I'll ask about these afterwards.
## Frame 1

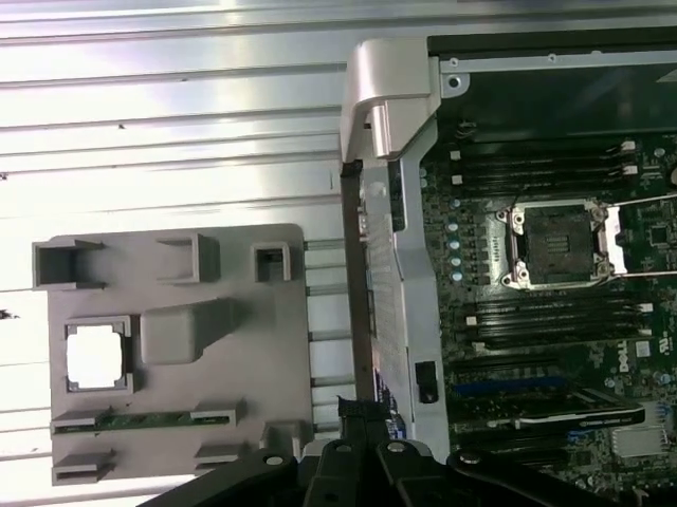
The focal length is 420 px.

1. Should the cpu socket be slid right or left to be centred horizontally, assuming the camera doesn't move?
left
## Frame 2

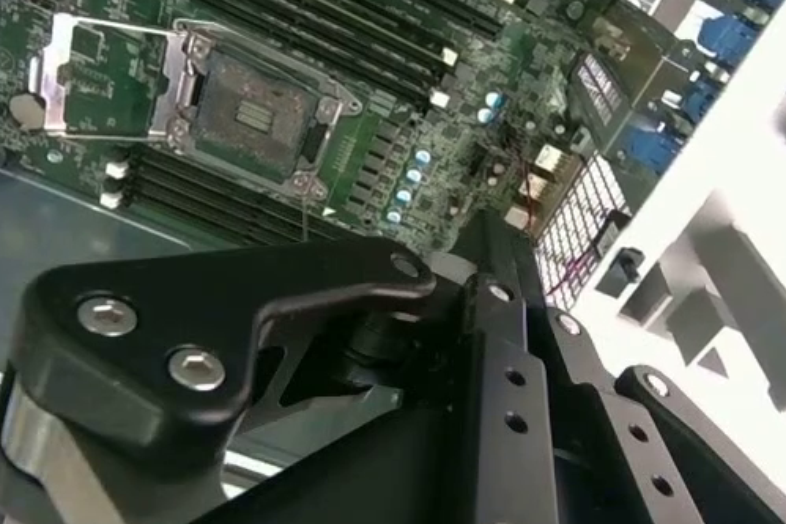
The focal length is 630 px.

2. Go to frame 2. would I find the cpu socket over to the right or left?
left
